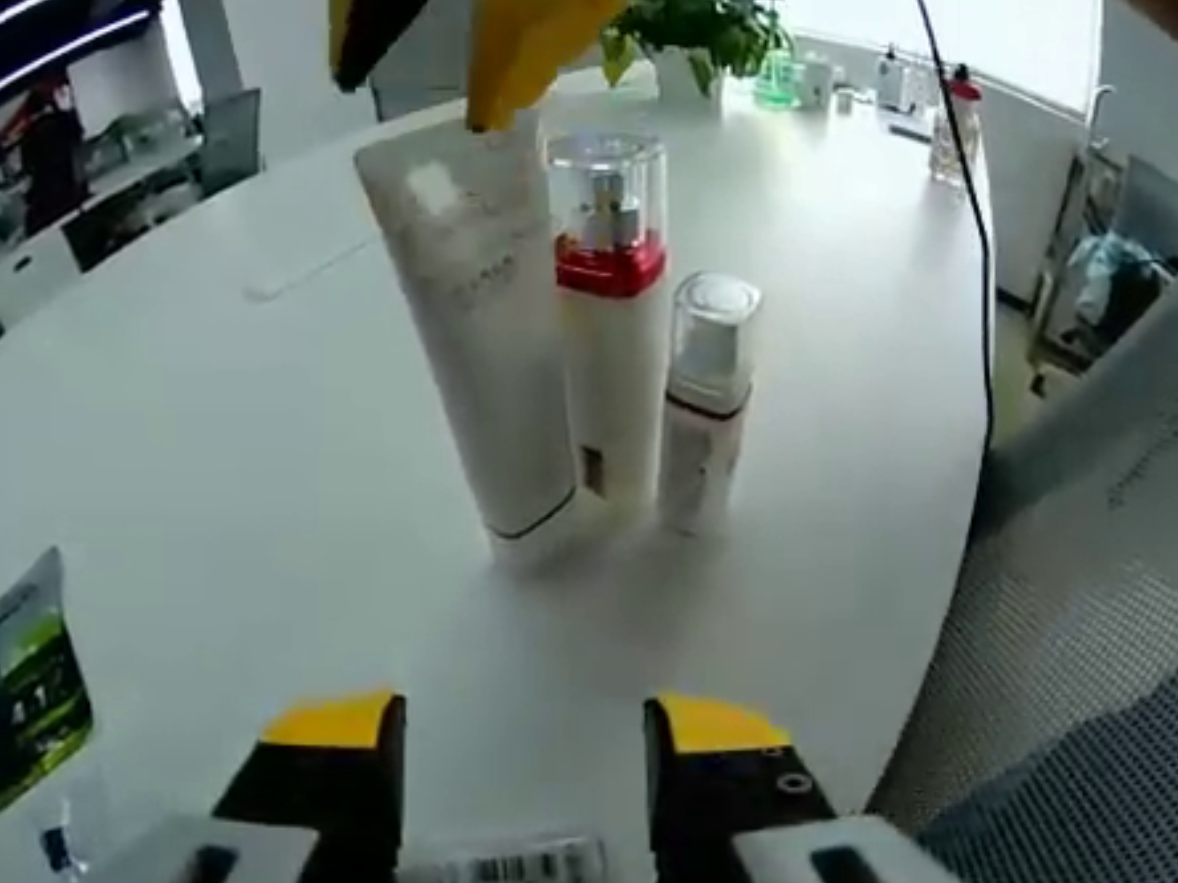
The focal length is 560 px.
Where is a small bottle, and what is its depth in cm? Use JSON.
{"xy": [717, 303], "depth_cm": 17.2}
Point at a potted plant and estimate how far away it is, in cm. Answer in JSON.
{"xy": [693, 17], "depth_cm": 76.1}
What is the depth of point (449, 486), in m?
0.291
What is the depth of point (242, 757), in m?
0.193
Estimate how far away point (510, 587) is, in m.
0.244
